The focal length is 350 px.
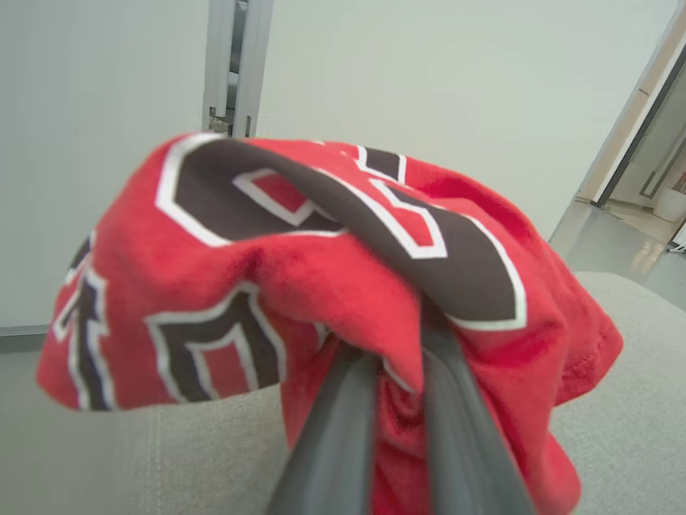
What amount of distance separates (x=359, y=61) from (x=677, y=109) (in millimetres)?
4634

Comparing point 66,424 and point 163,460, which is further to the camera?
point 66,424

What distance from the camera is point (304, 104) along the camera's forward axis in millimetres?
652

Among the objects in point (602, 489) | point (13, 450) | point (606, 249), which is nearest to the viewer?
point (602, 489)

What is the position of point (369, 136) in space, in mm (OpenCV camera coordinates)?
(55, -240, 716)

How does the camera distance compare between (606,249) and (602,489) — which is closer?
(602,489)

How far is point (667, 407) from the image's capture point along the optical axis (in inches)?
14.86

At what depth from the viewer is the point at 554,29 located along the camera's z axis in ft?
2.33

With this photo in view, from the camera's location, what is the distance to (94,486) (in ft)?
1.78

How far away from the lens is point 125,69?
1.814ft

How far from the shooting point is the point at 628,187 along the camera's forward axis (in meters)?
3.71

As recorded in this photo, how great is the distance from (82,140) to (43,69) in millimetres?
100

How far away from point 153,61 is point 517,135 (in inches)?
29.26

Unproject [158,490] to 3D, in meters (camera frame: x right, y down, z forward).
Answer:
(-0.142, 0.179, 0.270)

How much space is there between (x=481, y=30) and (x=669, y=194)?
451.6 centimetres

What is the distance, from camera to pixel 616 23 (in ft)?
2.43

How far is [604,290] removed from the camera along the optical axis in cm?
65.5
